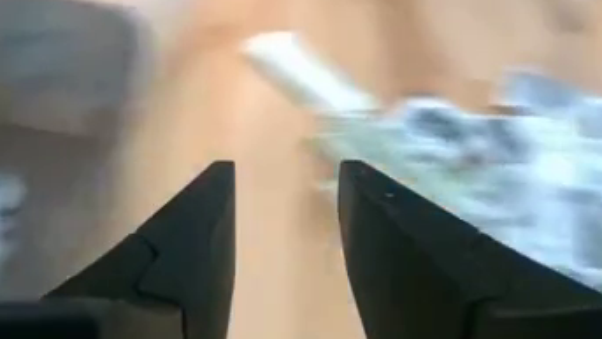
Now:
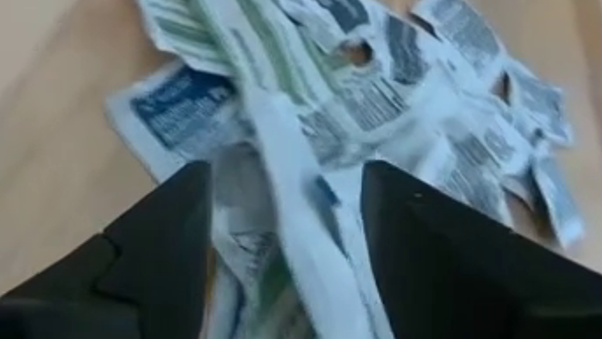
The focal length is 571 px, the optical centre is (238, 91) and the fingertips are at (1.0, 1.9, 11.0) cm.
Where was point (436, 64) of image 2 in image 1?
[531, 137]
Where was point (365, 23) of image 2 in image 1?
[468, 135]
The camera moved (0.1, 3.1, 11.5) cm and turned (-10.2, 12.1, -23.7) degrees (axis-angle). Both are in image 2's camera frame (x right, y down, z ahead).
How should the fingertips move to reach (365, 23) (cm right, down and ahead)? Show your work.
Same point in image 1: (468, 135)
Lens distortion: small
Without the rotation = (468, 135) rotated by (10.2, -12.1, 23.7) degrees = (324, 95)
Disparity in y = 95 − 23 = 72 px
Pixels from centre = 95 − 91 = 4 px
Depth = (focal length × move down − pixels from centre × move ahead) ÷ disparity = (571 × 3.1 − 4 × 11.5) ÷ 72 = (1770.1 − 46) ÷ 72 = 1724.1 ÷ 72 = 23.9 cm
Right of the camera = (x − centre x) × depth ÷ focal length = (365 − 238) × 23.9 ÷ 571 = 5.3 cm
Down from the camera = (y − centre y) × depth ÷ focal length = (23 − 91) × 23.9 ÷ 571 = -2.8 cm
From the fingertips = (right, down, depth) − fingertips = (5.3, -2.8, 23.9) − (1.0, 1.9, 11.0) = (4.3, -4.7, 12.9) cm
If I closed now, would that point be between the fingertips? no
